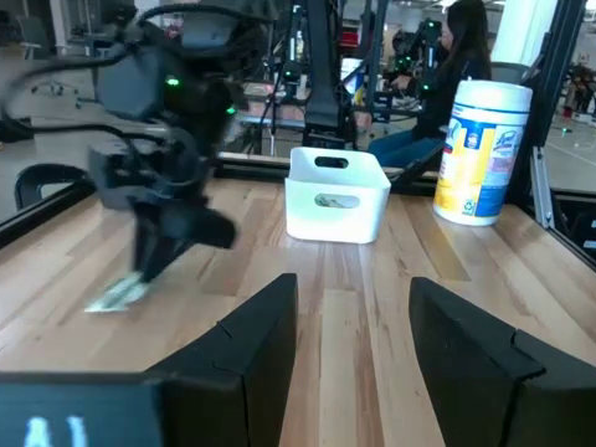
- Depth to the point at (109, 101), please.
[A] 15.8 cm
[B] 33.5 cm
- B
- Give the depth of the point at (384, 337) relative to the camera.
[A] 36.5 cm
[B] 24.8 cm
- A
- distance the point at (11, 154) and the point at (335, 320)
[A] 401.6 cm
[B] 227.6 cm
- A
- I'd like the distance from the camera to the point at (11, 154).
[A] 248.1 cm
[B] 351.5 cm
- B
